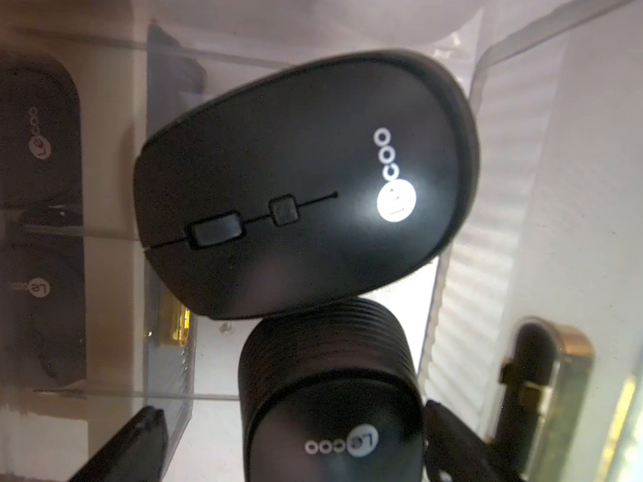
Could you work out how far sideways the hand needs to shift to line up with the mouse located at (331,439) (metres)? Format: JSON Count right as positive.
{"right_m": 0.012}

